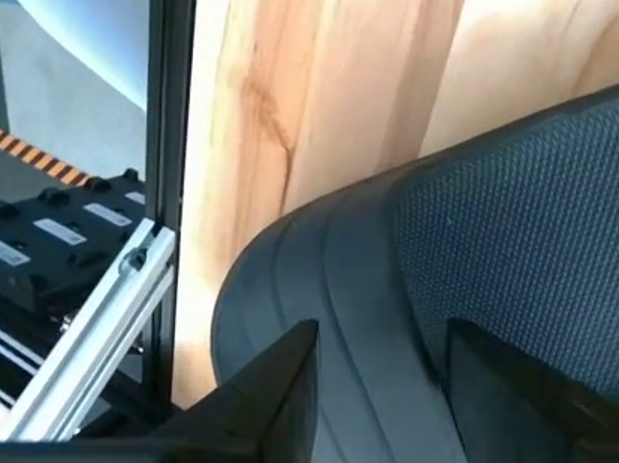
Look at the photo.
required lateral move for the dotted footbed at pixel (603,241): Right
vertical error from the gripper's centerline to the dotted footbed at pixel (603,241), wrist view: Up 23 millimetres
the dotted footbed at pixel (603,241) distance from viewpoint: 101 millimetres
